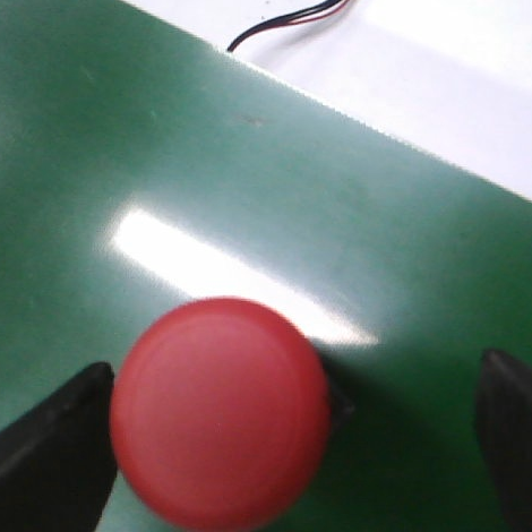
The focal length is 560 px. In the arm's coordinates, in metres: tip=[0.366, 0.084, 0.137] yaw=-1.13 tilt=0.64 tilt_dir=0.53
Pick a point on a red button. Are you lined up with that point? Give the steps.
Red button: pixel (221, 415)
Spot straight below the gripper: (306, 400)
Offset right in the image ~ -0.011 m
Offset up in the image ~ -0.002 m
Image right, in the arm's axes = (cos(yaw), sin(yaw)) = (cos(-1.13), sin(-1.13)) = (0.427, -0.904)
Image up, in the arm's axes = (-sin(yaw), cos(yaw)) = (0.904, 0.427)
Move = offset right * image right + offset up * image up = -0.011 * (0.427, -0.904) + (-0.002) * (0.904, 0.427) = (-0.007, 0.009) m
Goal = tip + move = (0.366, 0.084) + (-0.007, 0.009) = (0.359, 0.093) m
Distance to move = sqrt((-0.007)**2 + 0.009**2) = 0.011 m
Lined up (within 0.02 m)? 0.011 < 0.02, so yes
